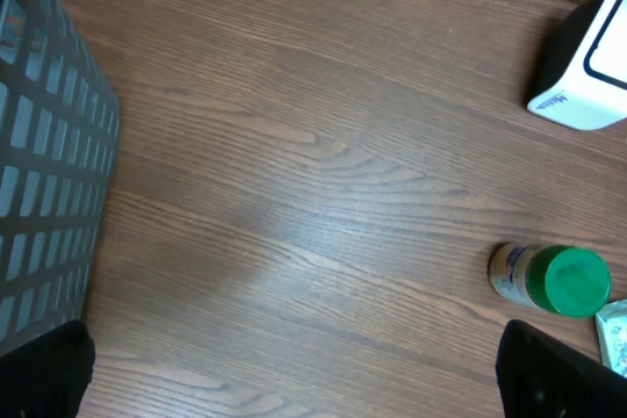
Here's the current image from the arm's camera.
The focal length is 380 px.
<question>The grey slatted basket at <13, 109>: how do the jaws need to move on all three axes to get there?
[A] right: 12.1 cm, down: 3.8 cm and forward: 10.4 cm
[B] left: 12.1 cm, down: 3.8 cm and forward: 10.4 cm
[C] right: 12.1 cm, up: 3.8 cm and forward: 10.4 cm
[D] left: 12.1 cm, up: 3.8 cm and forward: 10.4 cm</question>
<answer>D</answer>
<question>How far forward along the tool axis does the jar at <552, 278> sit relative to the gripper's fingertips?
[A] 10.3 cm
[B] 5.0 cm
[C] 21.1 cm
[D] 43.1 cm</question>
<answer>C</answer>
<question>What lateral offset do the fingertips have to make up to be aligned with the jar at <552, 278>?
[A] left: 25.3 cm
[B] right: 25.3 cm</question>
<answer>B</answer>
